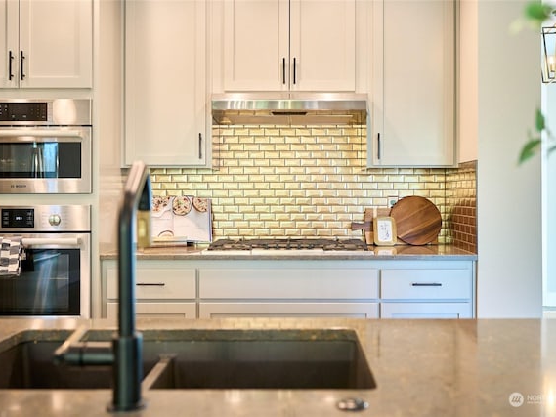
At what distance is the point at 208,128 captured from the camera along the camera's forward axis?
3.01 meters

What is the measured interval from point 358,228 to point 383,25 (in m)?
1.18

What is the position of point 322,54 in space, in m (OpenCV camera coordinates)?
(0.25, -0.86, 3.01)

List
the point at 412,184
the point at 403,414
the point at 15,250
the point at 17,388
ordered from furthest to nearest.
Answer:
the point at 412,184 > the point at 15,250 > the point at 17,388 > the point at 403,414

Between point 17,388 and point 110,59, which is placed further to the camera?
point 110,59

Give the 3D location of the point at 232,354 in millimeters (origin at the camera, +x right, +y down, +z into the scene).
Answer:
(-109, 348, 1283)

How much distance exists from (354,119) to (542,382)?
239cm

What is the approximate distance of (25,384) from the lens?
1.28 meters

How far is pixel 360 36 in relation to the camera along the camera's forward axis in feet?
9.89

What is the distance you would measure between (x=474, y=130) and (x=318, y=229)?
1.08m

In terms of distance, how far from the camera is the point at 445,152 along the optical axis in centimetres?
304

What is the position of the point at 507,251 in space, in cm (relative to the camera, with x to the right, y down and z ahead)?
(116, 22, 275)

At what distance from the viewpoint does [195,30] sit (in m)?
3.00

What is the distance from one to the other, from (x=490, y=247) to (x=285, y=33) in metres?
1.57

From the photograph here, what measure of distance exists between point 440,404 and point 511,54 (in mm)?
2382

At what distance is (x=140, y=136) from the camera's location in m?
3.00

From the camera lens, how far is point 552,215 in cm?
588

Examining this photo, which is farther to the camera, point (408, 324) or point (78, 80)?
point (78, 80)

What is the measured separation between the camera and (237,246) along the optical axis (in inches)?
116

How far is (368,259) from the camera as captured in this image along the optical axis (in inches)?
106

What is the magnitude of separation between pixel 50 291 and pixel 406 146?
6.64ft

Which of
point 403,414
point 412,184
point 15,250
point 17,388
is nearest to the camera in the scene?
point 403,414

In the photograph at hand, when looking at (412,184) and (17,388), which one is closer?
(17,388)
